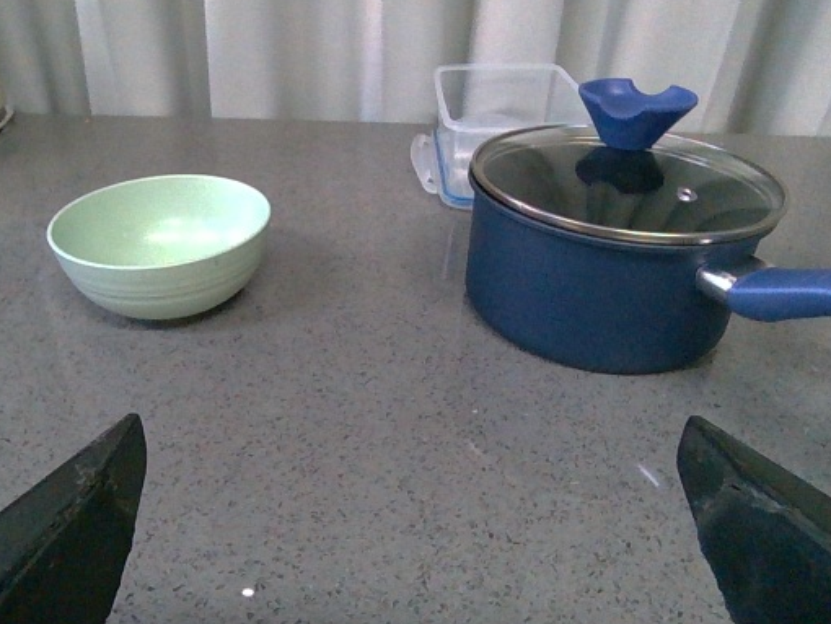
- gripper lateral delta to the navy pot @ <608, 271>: right: 12.2 cm
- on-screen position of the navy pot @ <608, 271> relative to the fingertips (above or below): above
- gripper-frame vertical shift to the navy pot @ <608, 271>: down: 8.5 cm
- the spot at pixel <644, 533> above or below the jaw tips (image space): below
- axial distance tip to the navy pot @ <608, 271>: 20.8 cm
